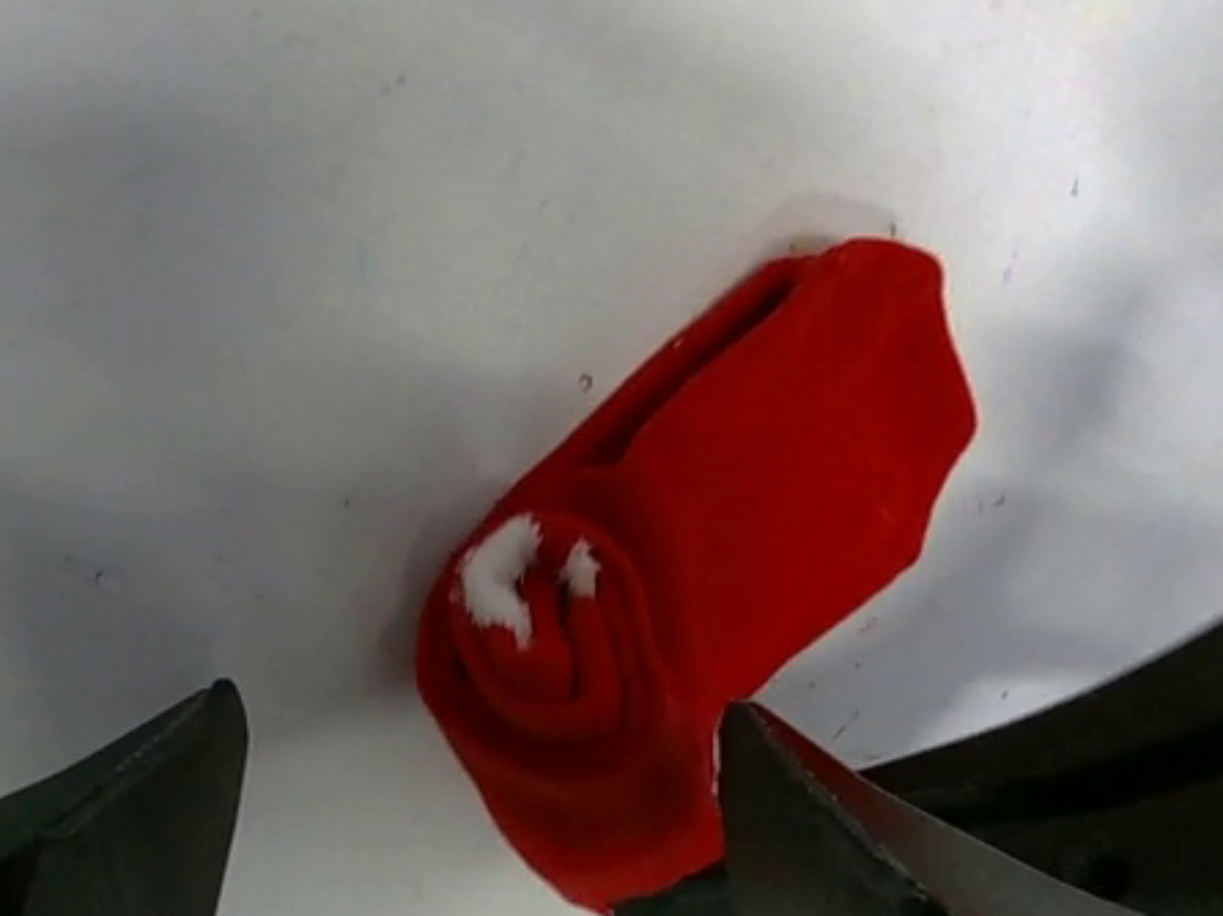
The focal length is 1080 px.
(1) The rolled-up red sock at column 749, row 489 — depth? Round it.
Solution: 18 centimetres
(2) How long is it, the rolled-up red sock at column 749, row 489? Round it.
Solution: 12 centimetres
